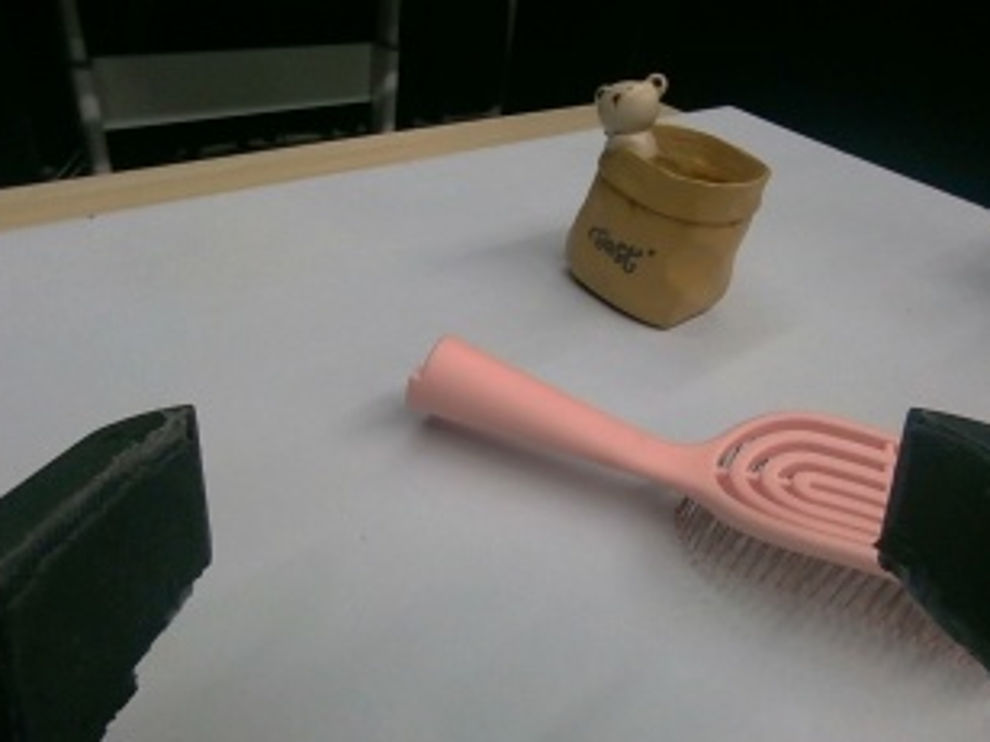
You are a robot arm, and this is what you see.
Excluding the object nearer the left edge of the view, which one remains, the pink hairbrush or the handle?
The pink hairbrush.
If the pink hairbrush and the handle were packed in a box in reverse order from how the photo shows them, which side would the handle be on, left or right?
Right.
